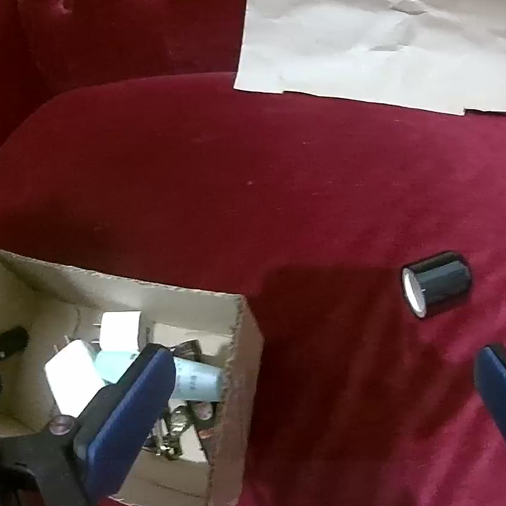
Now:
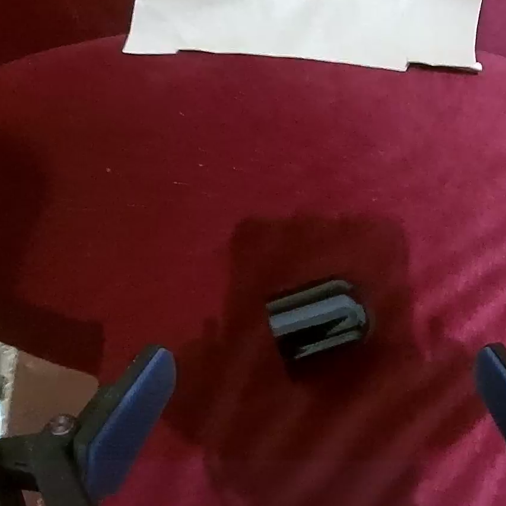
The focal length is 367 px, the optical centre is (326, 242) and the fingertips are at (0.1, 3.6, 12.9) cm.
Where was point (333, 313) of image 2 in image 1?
[446, 275]
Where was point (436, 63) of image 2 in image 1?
[485, 109]
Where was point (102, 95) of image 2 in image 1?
[225, 123]
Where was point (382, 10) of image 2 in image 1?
[443, 65]
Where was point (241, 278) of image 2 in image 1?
[360, 263]
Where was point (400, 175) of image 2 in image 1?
[471, 190]
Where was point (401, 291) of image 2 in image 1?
[473, 270]
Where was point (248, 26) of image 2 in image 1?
[341, 75]
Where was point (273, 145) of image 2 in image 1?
[380, 168]
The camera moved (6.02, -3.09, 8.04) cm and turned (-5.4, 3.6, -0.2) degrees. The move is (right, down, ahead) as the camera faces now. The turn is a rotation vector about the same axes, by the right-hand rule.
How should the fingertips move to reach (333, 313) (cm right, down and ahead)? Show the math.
Match in image 1: (446, 275)
Lens distortion: too large to triangulate
Depth ≈ 14.1 cm
Right of the camera = (x − centre x) × depth / focal length = (333 − 326) × 14.1 / 367 = 0.3 cm
Down from the camera = (y − centre y) × depth / focal length = (313 − 242) × 14.1 / 367 = 2.7 cm
From the fingertips = (right, down, depth) − fingertips = (0.3, 2.7, 14.1) − (0.1, 3.6, 12.9) = (0.2, -0.9, 1.2) cm
Would the fingertips close on that exact spot? maybe
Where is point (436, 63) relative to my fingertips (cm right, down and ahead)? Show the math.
Match in image 1: (485, 109)
Lens distortion: too large to triangulate
Depth ≈ 25.8 cm
Right of the camera ≈ 8.7 cm
Down from the camera ≈ -14.2 cm
From the fingertips = (right, down, depth) − fingertips = (8.7, -14.2, 25.8) − (0.1, 3.6, 12.9) = (8.6, -17.8, 12.9) cm
Would the fingertips close on that exact spot? no
